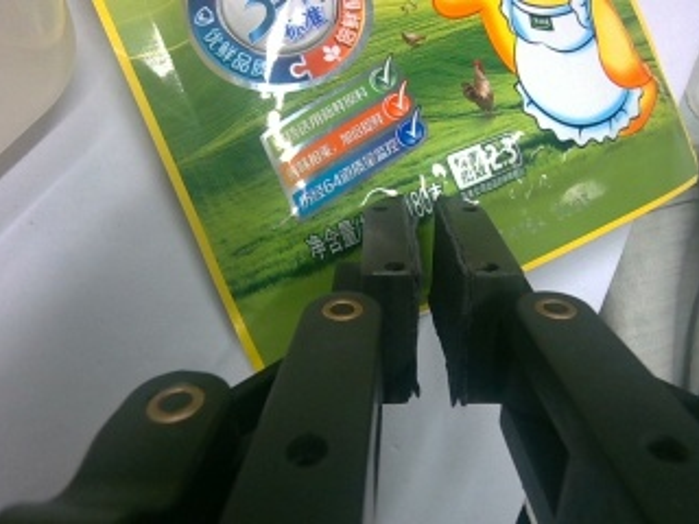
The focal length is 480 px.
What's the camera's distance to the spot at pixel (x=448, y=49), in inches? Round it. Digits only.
4
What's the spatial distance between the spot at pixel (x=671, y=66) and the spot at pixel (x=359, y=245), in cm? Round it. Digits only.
14
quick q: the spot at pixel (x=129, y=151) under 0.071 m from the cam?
No
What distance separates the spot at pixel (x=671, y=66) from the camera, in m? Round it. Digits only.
0.15
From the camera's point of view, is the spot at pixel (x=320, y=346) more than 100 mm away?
No
